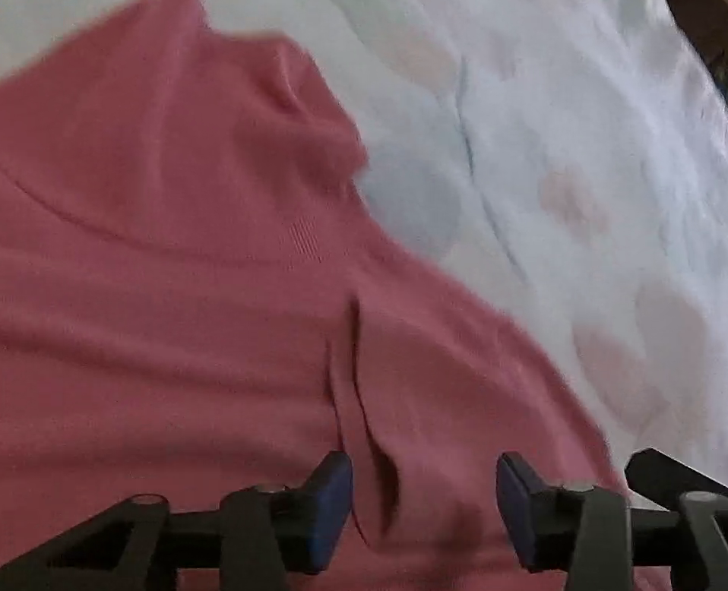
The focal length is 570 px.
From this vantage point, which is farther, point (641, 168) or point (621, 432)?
point (641, 168)

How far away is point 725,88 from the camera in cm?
134.9

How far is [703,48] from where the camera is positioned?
1308 mm

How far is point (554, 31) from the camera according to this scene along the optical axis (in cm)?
50.4

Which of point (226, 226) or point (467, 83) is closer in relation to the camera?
point (226, 226)

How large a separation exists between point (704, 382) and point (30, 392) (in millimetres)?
457

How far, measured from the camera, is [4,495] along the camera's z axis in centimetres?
12.3

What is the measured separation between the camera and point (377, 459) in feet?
0.64

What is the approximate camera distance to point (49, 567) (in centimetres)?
6.7

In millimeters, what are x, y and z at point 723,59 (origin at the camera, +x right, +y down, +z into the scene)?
(1032, -723, 1308)

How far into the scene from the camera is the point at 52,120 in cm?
18.6

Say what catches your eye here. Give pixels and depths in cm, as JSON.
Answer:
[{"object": "high collar", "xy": [246, 74], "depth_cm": 23.7}, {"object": "floral duvet", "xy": [504, 12], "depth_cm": 45.7}]

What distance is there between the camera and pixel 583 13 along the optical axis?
0.58m

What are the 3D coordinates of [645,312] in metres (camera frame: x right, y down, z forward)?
(0.208, 0.011, 0.382)

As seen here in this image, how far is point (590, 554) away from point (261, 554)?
0.164 ft

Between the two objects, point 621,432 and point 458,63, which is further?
point 458,63

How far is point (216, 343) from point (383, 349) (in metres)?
0.07

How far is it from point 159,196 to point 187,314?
47 mm
